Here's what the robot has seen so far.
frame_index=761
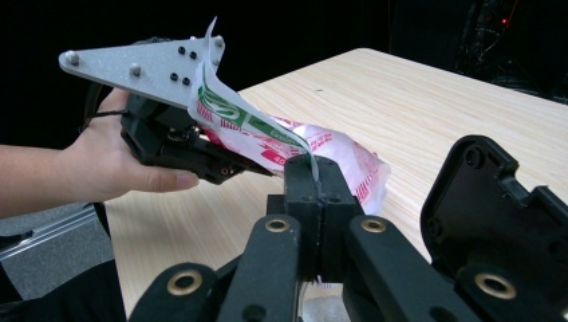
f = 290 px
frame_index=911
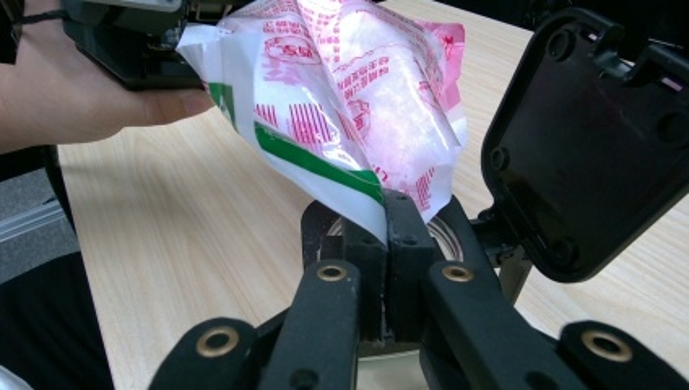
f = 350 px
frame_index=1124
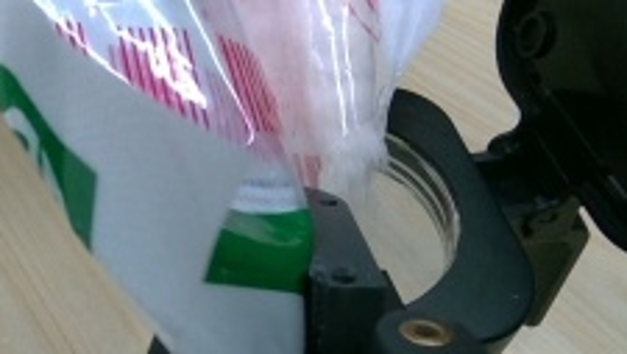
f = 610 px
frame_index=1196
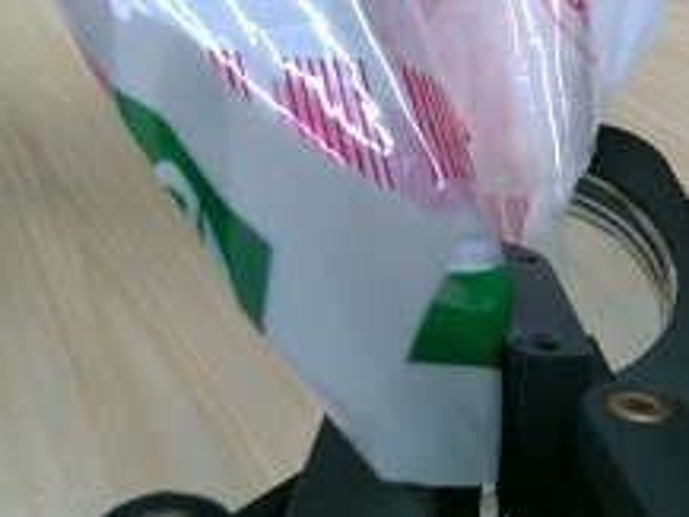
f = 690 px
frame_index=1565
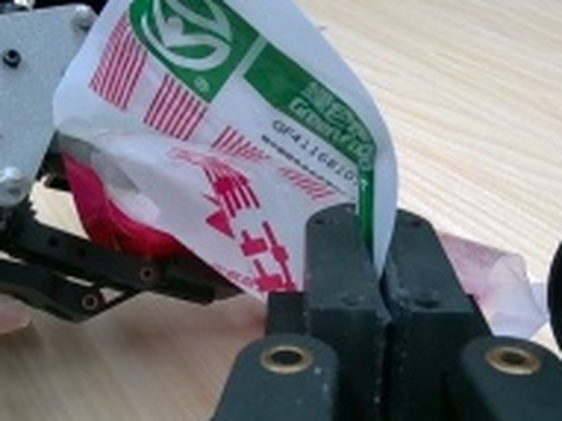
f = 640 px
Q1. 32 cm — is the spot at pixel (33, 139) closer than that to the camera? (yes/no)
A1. yes

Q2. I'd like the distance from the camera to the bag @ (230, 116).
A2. 11.9 cm

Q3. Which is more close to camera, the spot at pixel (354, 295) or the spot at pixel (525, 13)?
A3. the spot at pixel (354, 295)

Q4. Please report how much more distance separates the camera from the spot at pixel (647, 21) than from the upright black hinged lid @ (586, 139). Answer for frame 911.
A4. 126.3 cm

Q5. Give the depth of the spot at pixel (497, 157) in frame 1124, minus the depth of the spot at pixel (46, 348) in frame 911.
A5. -12.8 cm

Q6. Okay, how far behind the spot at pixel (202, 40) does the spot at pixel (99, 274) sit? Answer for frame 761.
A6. 19.1 cm

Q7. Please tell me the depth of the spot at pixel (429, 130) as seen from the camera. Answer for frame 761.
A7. 40.2 cm

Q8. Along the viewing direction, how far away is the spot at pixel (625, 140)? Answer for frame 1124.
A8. 12.0 cm

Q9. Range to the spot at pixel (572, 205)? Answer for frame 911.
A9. 11.4 cm

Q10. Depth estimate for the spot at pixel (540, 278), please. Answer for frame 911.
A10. 22.3 cm

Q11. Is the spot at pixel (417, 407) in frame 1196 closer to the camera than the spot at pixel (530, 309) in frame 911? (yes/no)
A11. yes

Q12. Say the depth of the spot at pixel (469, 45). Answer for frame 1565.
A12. 48.2 cm

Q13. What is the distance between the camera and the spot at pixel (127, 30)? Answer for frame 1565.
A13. 11.8 cm

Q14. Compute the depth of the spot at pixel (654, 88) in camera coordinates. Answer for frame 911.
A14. 8.7 cm

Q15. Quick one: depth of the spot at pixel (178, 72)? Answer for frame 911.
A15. 17.4 cm

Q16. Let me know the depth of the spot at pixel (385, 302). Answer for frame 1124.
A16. 7.9 cm

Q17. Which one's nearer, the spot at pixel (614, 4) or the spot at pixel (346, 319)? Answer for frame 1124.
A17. the spot at pixel (346, 319)

